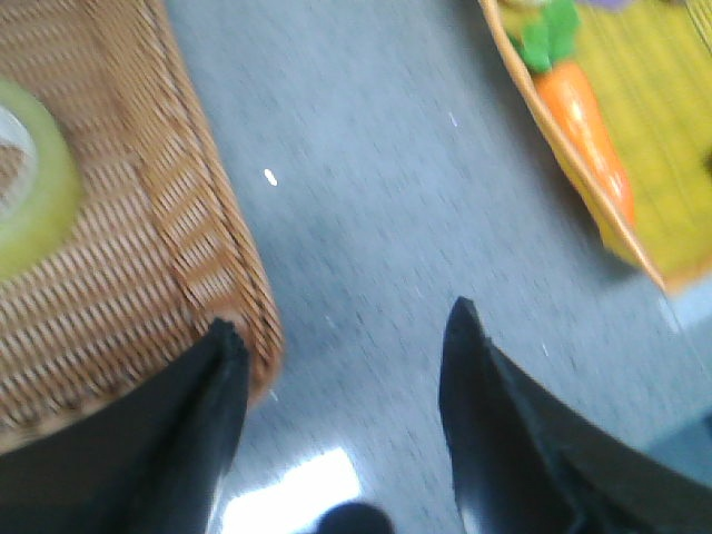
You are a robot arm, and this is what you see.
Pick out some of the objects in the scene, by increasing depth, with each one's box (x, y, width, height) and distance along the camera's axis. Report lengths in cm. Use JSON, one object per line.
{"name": "green tape roll", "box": [0, 80, 82, 200], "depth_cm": 27.4}
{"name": "brown wicker basket", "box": [0, 0, 283, 453], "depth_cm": 33.3}
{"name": "orange toy carrot", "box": [514, 0, 121, 225], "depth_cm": 42.1}
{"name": "yellow tray", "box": [481, 0, 231, 293], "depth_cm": 48.7}

